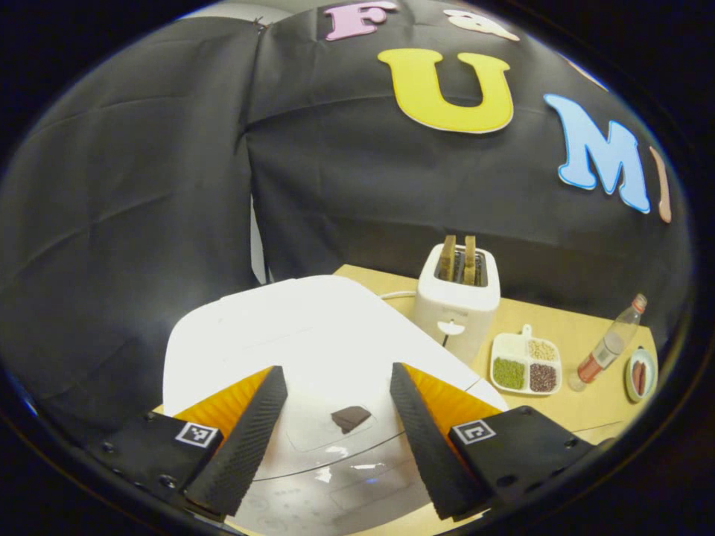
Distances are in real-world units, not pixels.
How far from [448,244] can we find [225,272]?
70.8 centimetres

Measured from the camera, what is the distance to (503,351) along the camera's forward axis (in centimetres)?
39.4

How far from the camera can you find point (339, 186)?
642 mm

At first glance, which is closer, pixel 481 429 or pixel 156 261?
pixel 481 429

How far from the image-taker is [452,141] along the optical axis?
18.24 inches

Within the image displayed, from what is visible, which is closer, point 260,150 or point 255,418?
point 255,418

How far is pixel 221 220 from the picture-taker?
0.687m

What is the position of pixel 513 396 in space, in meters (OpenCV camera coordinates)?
(0.291, 0.259, 0.302)

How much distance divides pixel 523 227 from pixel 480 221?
12.0 centimetres

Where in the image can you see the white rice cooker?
(308, 336)

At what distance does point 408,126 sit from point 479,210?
0.294 m

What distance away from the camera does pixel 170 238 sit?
1.762ft

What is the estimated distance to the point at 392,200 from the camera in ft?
1.994

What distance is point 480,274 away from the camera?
407 millimetres

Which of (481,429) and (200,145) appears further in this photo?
(200,145)

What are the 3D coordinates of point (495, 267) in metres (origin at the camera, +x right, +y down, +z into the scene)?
(0.271, -0.002, 0.411)

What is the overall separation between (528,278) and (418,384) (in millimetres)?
620

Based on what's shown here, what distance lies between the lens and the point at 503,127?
38.2 cm
